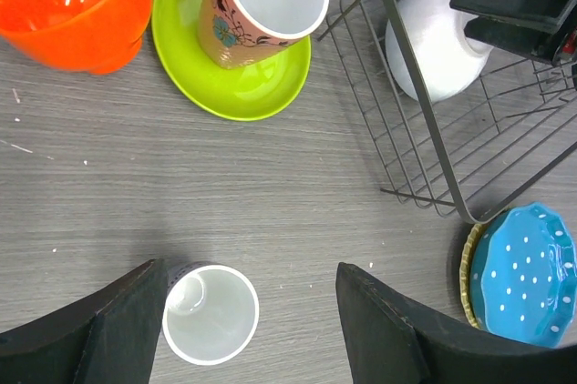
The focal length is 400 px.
- Suppose a half-photo thumbnail must include the orange bowl seen at (78, 35). Which half, right or left, should it show?
- Left
- If a crop mistakenly cut the orange bowl seen at (78, 35) out of the photo, which half was kept, left or right?
- Right
